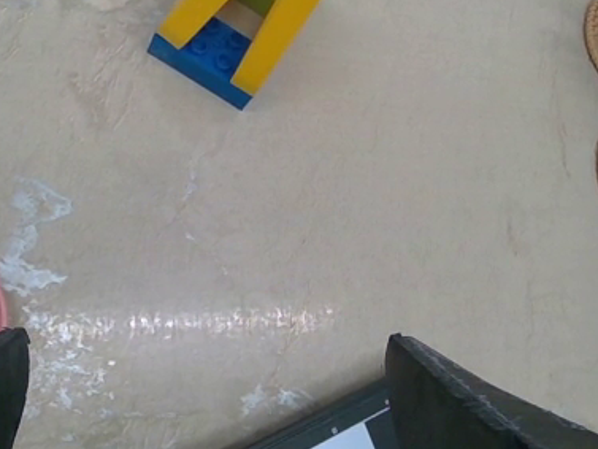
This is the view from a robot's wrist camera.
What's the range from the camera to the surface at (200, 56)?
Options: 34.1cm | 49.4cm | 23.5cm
34.1cm
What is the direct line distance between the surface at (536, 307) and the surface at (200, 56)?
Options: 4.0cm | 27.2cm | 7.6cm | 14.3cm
27.2cm
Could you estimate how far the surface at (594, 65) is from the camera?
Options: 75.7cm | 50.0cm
50.0cm
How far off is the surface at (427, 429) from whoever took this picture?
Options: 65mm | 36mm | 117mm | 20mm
117mm
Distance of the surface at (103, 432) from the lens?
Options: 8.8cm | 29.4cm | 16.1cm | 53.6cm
29.4cm
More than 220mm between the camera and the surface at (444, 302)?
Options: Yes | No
Yes
